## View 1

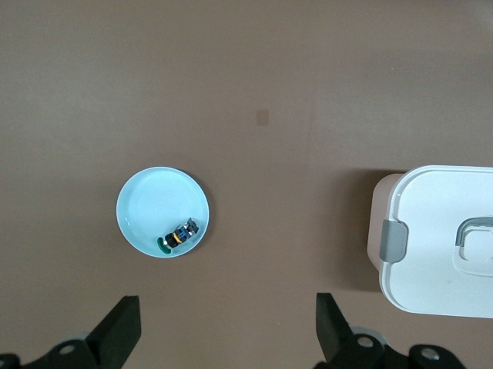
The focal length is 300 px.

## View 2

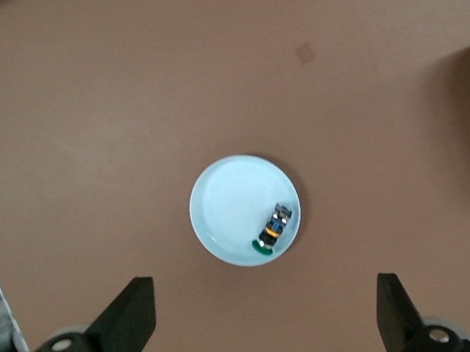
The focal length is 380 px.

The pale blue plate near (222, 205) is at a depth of 636 mm.
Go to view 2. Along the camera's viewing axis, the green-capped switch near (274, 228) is 591 mm out.
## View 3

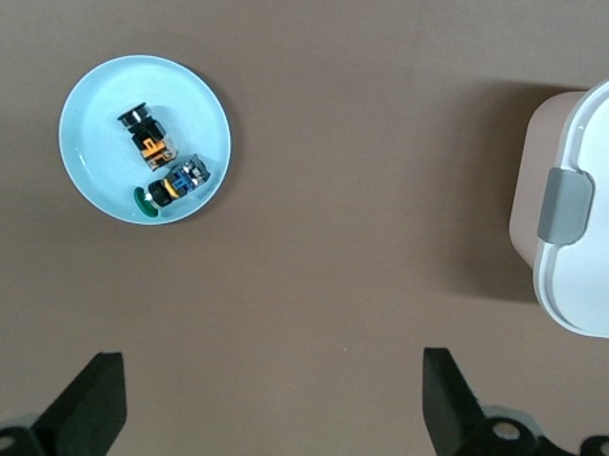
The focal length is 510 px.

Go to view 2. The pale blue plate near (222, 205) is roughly 187 mm across.
